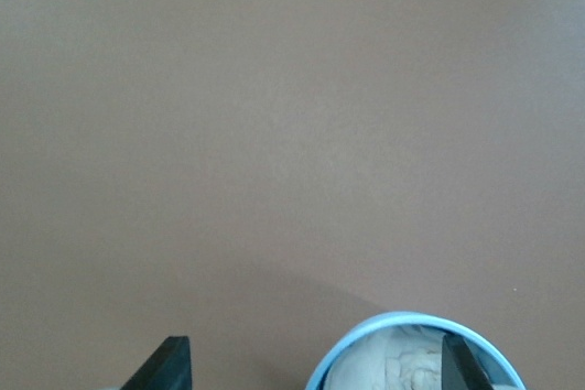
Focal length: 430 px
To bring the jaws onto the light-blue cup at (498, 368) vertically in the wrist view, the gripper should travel 3.2 centimeters down.
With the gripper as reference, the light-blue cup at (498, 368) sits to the right.
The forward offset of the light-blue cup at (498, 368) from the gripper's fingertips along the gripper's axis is 4.0 centimeters.
